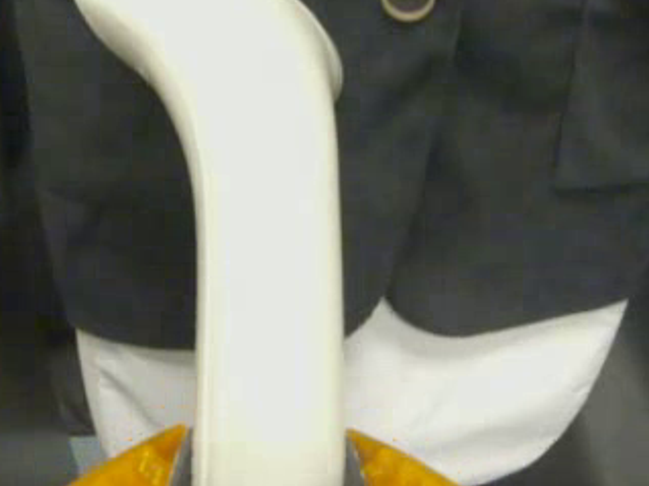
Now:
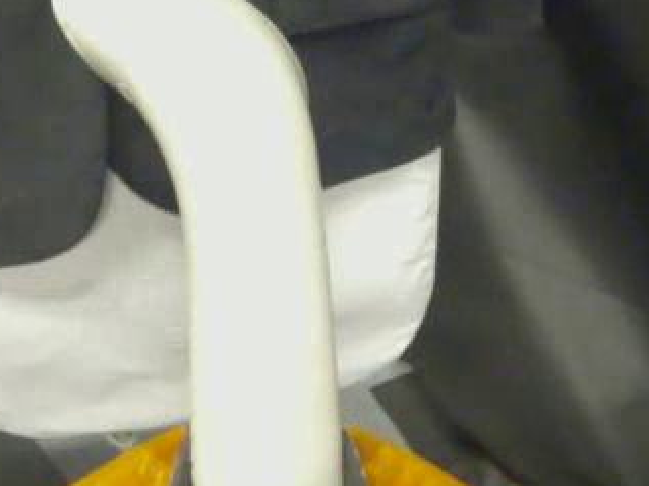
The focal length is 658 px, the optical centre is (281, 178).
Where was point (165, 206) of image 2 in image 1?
[417, 325]
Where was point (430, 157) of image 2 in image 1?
[619, 305]
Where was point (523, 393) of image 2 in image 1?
out of view
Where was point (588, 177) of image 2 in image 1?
out of view
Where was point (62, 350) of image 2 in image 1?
hidden
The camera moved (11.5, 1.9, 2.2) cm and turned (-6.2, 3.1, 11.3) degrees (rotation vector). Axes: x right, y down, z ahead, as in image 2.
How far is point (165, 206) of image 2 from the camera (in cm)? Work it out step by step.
In image 1: (417, 325)
Lens distortion: too large to triangulate
Estimated depth ≈ 31.2 cm
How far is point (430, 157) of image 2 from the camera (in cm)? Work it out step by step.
In image 1: (619, 305)
Lens distortion: too large to triangulate
Estimated depth ≈ 35.1 cm
